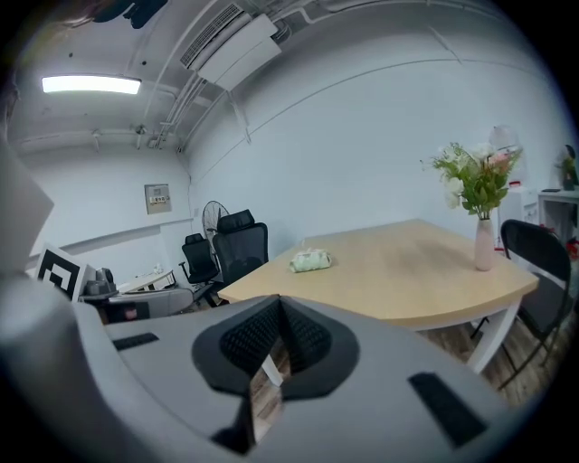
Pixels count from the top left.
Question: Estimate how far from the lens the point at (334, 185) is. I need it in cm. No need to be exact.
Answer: 111 cm

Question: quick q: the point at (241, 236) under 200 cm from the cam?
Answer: yes

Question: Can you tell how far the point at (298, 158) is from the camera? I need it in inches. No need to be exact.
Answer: 48 in

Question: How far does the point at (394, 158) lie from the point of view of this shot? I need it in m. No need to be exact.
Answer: 0.82 m

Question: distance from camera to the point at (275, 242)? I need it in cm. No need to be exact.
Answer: 156 cm

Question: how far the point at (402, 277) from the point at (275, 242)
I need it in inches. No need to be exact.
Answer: 53 in

